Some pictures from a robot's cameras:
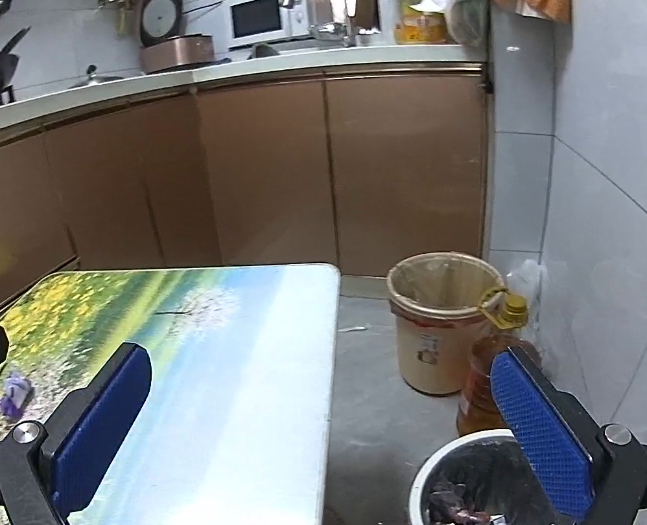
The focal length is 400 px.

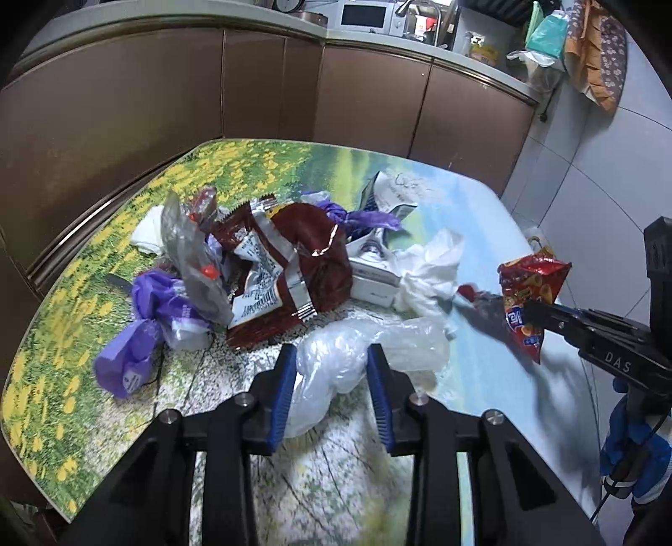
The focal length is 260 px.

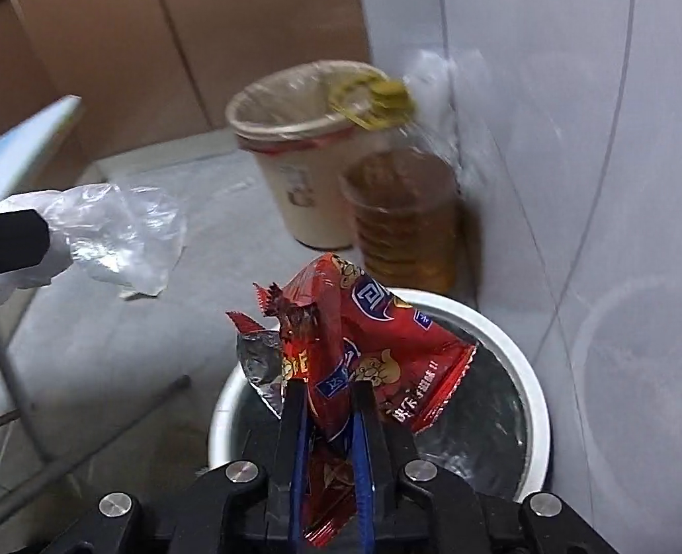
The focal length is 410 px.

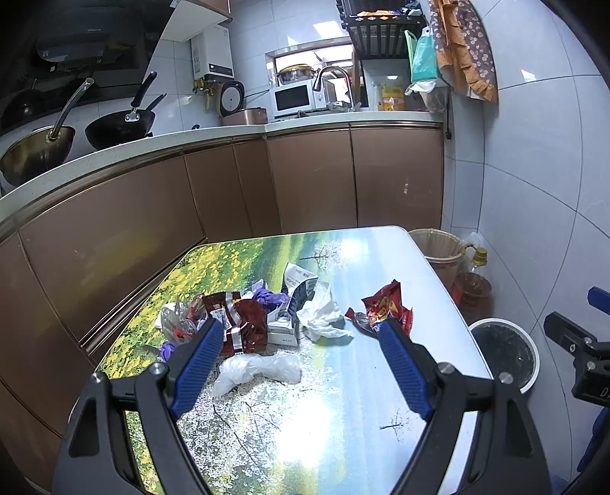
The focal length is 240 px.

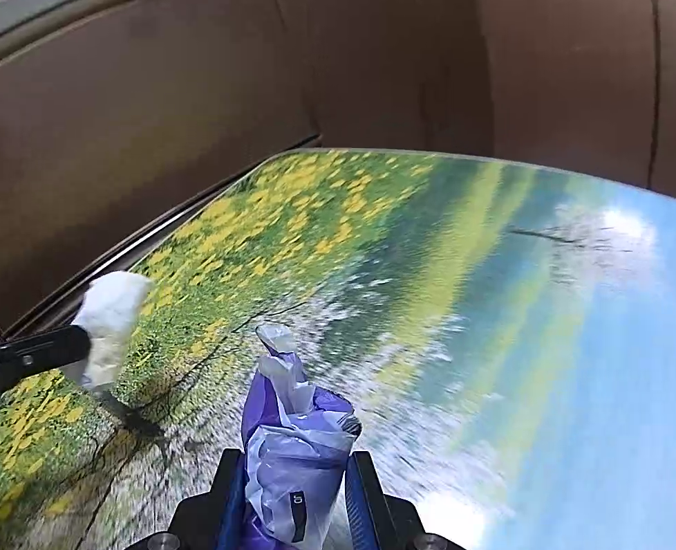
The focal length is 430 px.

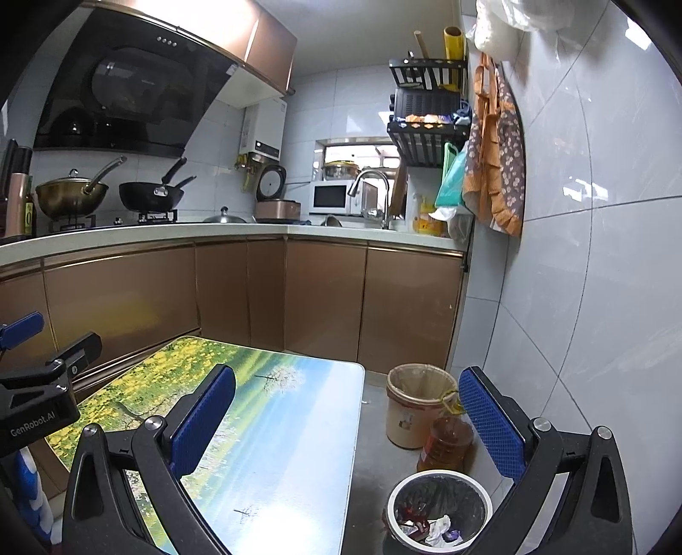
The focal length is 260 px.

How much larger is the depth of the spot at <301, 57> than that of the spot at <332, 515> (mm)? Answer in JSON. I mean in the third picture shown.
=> {"value_mm": 744}
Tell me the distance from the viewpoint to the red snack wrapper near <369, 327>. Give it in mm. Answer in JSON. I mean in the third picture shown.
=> {"value_mm": 127}
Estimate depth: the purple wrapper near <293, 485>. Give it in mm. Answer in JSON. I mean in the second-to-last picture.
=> {"value_mm": 97}
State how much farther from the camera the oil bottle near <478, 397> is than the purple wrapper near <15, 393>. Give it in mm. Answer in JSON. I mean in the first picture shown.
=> {"value_mm": 376}
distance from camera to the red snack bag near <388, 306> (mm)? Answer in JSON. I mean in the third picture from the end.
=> {"value_mm": 269}
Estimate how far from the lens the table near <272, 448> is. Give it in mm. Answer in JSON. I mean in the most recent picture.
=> {"value_mm": 369}
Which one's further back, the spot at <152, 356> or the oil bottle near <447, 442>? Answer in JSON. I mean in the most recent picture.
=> {"value": "oil bottle near <447, 442>"}
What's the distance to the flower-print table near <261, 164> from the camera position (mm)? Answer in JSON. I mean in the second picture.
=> {"value_mm": 351}
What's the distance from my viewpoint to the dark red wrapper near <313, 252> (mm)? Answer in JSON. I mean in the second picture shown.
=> {"value_mm": 157}
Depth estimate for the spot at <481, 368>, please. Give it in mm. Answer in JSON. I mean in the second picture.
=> {"value_mm": 164}
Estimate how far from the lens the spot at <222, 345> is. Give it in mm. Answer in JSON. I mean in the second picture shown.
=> {"value_mm": 157}
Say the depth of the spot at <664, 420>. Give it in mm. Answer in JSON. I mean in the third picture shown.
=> {"value_mm": 121}
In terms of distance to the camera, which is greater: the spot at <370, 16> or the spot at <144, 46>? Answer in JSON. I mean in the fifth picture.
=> {"value": "spot at <370, 16>"}
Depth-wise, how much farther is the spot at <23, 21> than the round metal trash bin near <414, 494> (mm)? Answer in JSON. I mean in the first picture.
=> {"value_mm": 483}
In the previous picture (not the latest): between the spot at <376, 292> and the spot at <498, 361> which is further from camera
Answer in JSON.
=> {"value": "spot at <376, 292>"}
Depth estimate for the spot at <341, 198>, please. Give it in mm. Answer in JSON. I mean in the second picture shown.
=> {"value_mm": 301}
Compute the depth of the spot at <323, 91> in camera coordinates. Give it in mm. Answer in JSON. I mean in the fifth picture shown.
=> {"value_mm": 676}
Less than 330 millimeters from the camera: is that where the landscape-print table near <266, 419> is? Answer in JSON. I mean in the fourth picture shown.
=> {"value": true}
